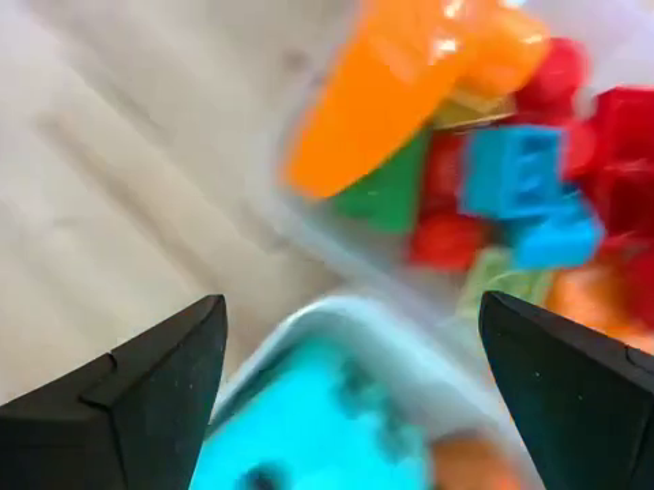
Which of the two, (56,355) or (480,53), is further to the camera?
(56,355)

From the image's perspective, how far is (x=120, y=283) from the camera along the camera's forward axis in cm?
25.2

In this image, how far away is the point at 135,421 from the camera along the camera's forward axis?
0.062 meters

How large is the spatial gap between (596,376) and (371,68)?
0.116m

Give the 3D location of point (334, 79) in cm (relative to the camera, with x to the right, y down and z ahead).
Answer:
(0.3, -5.7, 15.2)

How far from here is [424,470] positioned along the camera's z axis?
18.8cm

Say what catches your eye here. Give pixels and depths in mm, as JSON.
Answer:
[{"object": "orange wedge", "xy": [393, 94], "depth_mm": 150}]

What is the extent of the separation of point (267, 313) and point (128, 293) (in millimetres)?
82

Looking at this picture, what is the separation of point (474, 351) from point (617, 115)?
12.9 centimetres

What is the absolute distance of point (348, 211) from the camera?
0.197m

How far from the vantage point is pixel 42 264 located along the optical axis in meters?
0.256

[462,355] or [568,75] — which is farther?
[462,355]

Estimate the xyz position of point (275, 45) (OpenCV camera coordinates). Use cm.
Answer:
(-2.6, -10.2, 22.6)

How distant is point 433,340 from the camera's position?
23.6cm

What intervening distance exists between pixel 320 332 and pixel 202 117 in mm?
129

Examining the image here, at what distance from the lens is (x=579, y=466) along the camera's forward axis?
0.242 ft

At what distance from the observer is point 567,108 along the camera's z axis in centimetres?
18.2

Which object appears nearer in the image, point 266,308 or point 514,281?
point 514,281
